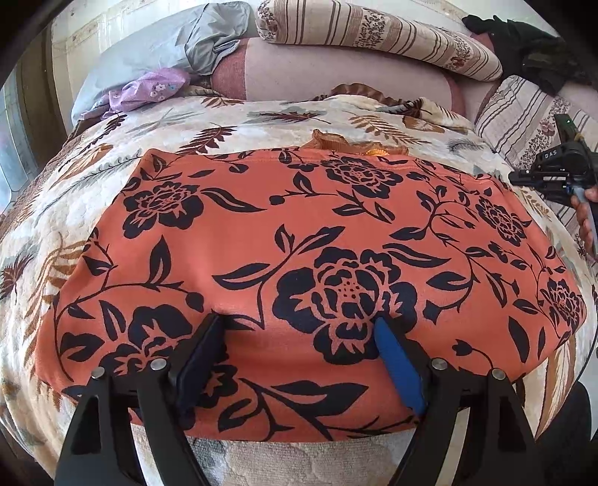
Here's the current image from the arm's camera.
Camera-to-spot at pixel (360, 144) range? A rough figure will do. about 29 cm
Estimate the camera's range to the spot at pixel (256, 71). A rough figure will do. about 43 cm
Which one is farther, camera-wise: the spot at pixel (132, 291) or the spot at pixel (372, 67)? the spot at pixel (372, 67)
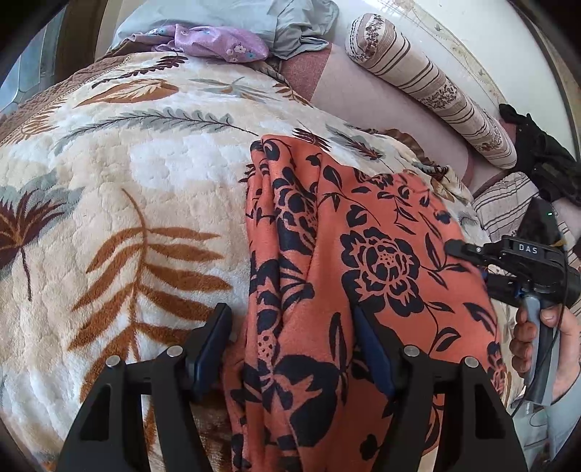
Camera-to-spot at pixel (429, 287) range? A rough figure will do. about 14 cm
Estimate the camera's range to the spot at pixel (368, 415). A rough figure will do. about 8 cm
Which one is farther, camera-wise: the spot at pixel (217, 186) or the spot at pixel (224, 400)? the spot at pixel (217, 186)
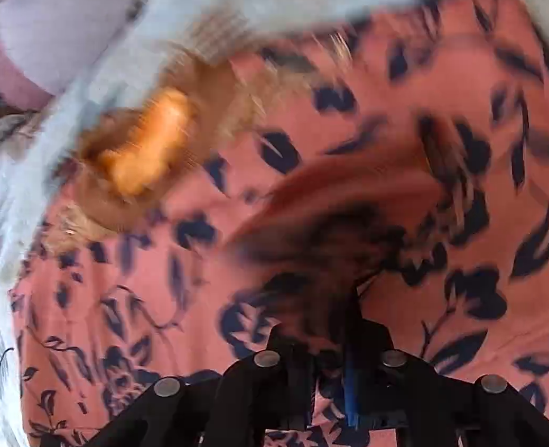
Camera-to-spot at pixel (385, 245) range? A rough figure will do. about 13 cm
Estimate the camera's range to the spot at pixel (239, 104). A rough figure will do. about 18 cm
Which one is farther, camera-wise: the spot at pixel (137, 383) or the spot at pixel (476, 21)? the spot at pixel (137, 383)
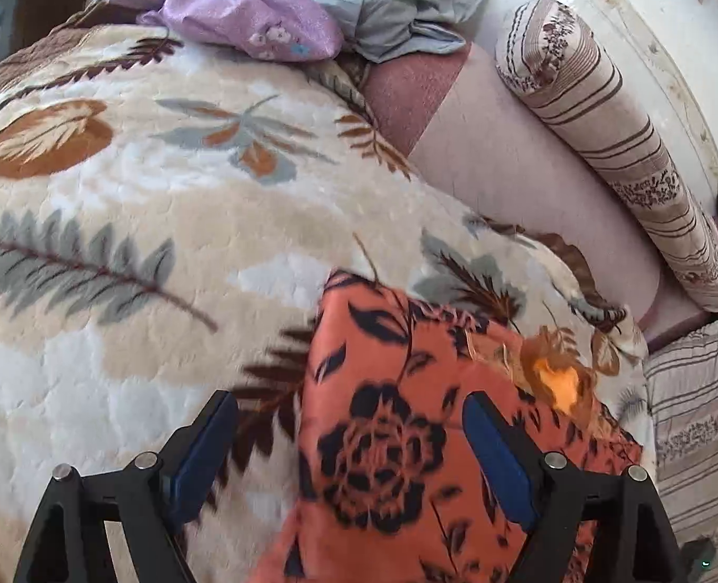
Camera-to-spot at pixel (595, 222) range? A rough figure will do. about 41 cm
Estimate the camera's range to the spot at pixel (481, 362). A rough figure will do. about 22 cm
Which one is farther, camera-wise: the spot at pixel (549, 66) or the spot at pixel (314, 406)? the spot at pixel (549, 66)
